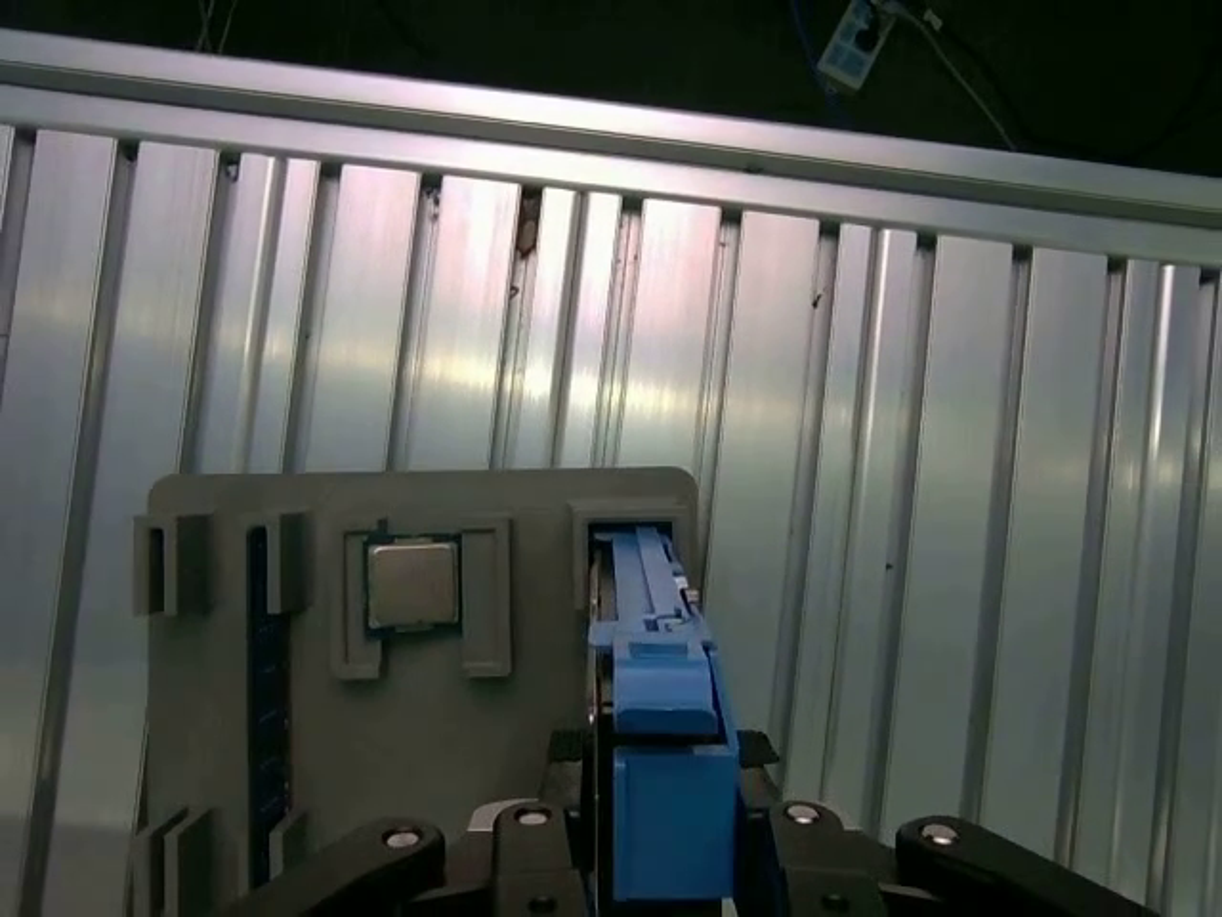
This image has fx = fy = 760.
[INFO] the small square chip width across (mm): 33
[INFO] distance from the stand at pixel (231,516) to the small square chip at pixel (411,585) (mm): 74
